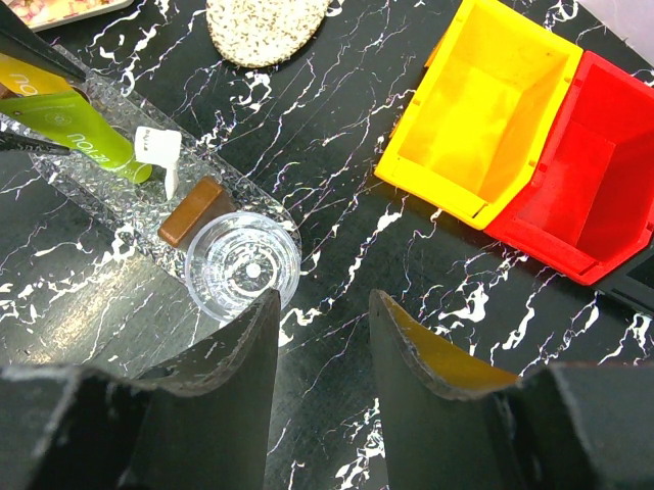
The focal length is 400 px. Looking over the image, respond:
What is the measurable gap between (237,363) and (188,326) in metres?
0.319

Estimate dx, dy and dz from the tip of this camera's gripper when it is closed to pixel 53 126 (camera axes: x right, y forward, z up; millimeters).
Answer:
(-170, 95, 96)

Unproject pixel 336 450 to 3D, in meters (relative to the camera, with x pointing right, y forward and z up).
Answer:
(0.005, 0.379, -0.192)

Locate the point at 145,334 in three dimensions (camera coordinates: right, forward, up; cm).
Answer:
(-17.2, 37.0, -7.9)

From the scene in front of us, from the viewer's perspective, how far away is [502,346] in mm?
406

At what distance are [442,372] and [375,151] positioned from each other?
35.9cm

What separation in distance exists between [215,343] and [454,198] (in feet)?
1.051

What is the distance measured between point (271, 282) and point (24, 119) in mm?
188

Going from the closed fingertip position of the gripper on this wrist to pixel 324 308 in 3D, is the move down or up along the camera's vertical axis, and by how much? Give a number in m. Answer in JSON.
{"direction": "down", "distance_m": 0.038}

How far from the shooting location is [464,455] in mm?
57

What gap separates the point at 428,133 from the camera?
1.370 feet

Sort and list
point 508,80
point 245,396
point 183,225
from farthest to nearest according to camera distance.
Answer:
point 508,80
point 183,225
point 245,396

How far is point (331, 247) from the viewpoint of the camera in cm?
39.7

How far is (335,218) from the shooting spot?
15.74 inches

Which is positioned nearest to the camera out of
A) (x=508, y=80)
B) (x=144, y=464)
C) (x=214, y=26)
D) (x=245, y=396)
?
(x=144, y=464)

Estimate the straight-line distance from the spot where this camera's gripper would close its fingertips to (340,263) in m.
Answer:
0.247

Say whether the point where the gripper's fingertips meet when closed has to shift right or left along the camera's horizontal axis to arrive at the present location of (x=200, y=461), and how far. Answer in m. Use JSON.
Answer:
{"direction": "left", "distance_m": 0.019}

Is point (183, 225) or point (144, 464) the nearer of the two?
point (144, 464)

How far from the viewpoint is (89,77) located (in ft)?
1.207

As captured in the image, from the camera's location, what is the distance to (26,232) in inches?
14.44

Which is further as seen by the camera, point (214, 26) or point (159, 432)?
point (214, 26)

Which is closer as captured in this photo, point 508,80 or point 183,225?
point 183,225

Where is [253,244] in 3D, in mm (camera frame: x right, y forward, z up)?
(-60, 313, 4)

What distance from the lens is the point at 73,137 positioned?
0.847 feet

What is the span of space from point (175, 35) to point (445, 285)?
1.220ft

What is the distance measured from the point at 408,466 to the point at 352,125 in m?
0.372

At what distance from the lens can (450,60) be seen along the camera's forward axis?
16.54 inches
